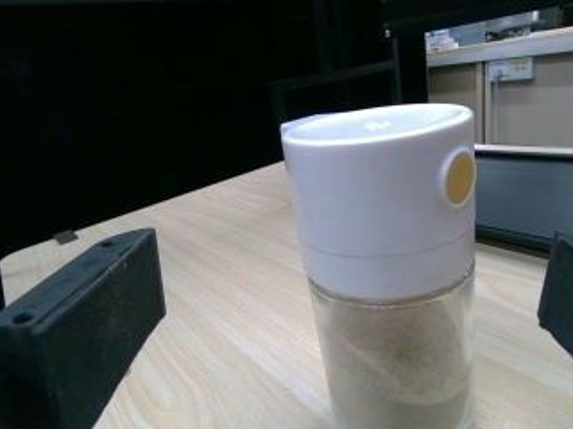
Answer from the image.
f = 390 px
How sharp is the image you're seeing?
Slightly soft and a bit grainy.

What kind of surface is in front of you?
A light wood-grain tabletop.

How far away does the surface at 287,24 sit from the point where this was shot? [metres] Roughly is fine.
The distance from the camera to the surface at 287,24 is 1.63 m.

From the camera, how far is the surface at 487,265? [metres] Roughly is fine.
From where the picture was taken, the surface at 487,265 is about 0.27 m away.

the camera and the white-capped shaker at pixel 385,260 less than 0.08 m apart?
no

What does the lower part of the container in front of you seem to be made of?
It seems to be made of clear glass or clear plastic.

